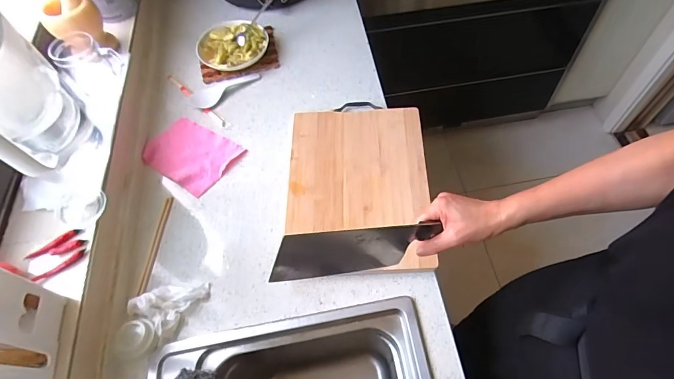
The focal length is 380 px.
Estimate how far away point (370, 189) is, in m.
0.747
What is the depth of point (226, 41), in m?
0.897
